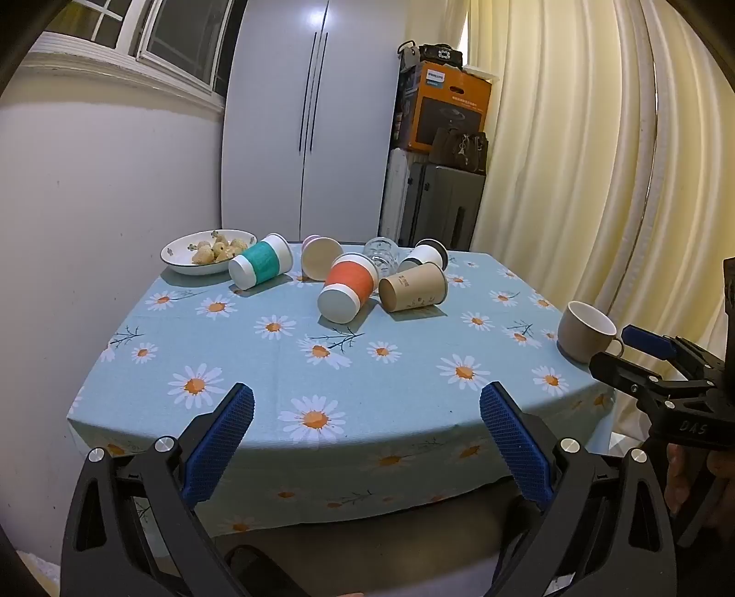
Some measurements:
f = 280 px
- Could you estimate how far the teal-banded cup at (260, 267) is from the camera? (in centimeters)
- 41.8 centimeters
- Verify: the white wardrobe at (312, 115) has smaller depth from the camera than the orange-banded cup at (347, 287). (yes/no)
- no
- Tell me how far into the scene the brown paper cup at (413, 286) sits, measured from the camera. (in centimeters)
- 40.4 centimeters
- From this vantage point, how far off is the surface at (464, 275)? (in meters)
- 0.593 meters
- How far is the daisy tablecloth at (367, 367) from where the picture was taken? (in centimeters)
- 31.6 centimeters
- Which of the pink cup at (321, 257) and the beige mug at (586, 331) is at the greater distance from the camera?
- the pink cup
